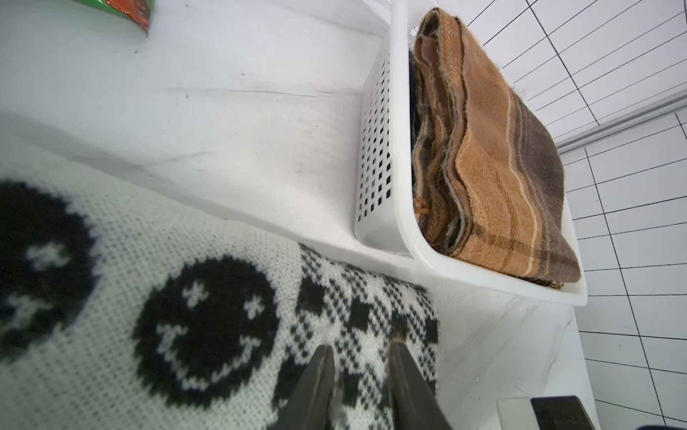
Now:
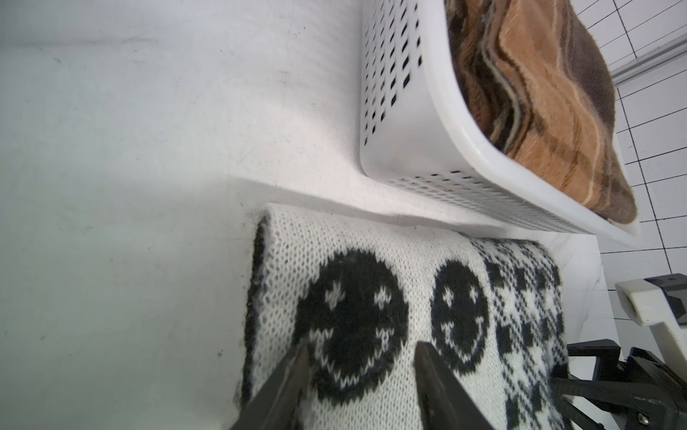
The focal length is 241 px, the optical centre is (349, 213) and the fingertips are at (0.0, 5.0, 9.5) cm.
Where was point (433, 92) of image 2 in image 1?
[399, 222]
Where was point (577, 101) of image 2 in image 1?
[521, 195]
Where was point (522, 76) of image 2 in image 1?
[468, 194]
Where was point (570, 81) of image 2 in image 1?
[519, 173]
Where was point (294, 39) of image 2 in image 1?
[308, 136]
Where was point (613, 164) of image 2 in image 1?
[551, 241]
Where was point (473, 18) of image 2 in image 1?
[438, 144]
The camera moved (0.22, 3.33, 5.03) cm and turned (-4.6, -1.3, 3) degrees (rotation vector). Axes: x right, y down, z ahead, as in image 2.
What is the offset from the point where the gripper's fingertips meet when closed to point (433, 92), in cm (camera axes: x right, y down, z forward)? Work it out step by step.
Same point in image 1: (399, 222)
Lens distortion: small, but non-square pixels can throw off triangulation
Depth by eye ≈ 8.9 cm
Right of the camera ≈ 3.1 cm
Down from the camera ≈ -4.2 cm
Offset = (right, down, depth) − fingertips = (3.1, -4.2, 8.9) − (0.0, 5.0, 9.5) = (3.1, -9.2, -0.6) cm
Would closing now pinch that exact spot? no
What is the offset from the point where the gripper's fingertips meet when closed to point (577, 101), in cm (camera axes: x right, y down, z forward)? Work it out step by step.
Same point in image 1: (521, 195)
Lens distortion: small, but non-square pixels can throw off triangulation
Depth by eye ≈ 17.5 cm
Right of the camera ≈ 16.6 cm
Down from the camera ≈ -7.7 cm
Offset = (right, down, depth) − fingertips = (16.6, -7.7, 17.5) − (0.0, 5.0, 9.5) = (16.6, -12.7, 8.0) cm
Would closing now pinch that exact spot? no
